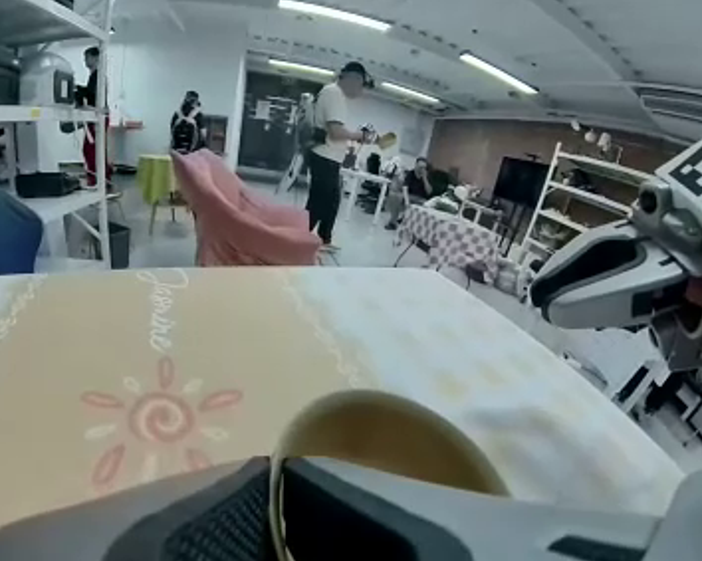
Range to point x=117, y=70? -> ~344.3 centimetres
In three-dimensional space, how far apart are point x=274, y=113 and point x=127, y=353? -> ~593.7 centimetres
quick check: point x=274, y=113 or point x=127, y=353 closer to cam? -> point x=127, y=353
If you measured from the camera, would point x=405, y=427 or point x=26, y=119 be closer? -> point x=405, y=427
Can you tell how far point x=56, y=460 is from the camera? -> ~9.8 centimetres
